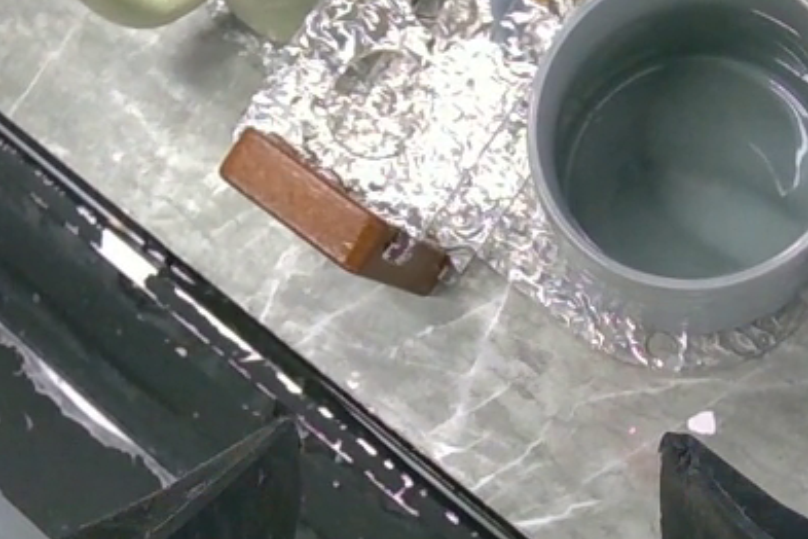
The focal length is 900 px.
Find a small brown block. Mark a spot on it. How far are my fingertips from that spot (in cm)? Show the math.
Where the fingertips would meet: pixel (472, 447), depth: about 14.9 cm
Small brown block: pixel (270, 173), depth: about 27.4 cm
Forward = object depth - fingertip depth = 27.4 - 14.9 = 12.5 cm
Right of the fingertips: about -6.7 cm
Down from the fingertips: about -6.8 cm
Distance = sqrt(forward^2 + right^2 + down^2) = sqrt(12.5^2 + (-6.7)^2 + (-6.8)^2) = 15.7 cm
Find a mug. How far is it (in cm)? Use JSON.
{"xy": [693, 103], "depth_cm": 31.1}
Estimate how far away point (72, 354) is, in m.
0.373
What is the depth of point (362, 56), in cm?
28.2
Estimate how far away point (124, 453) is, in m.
0.363
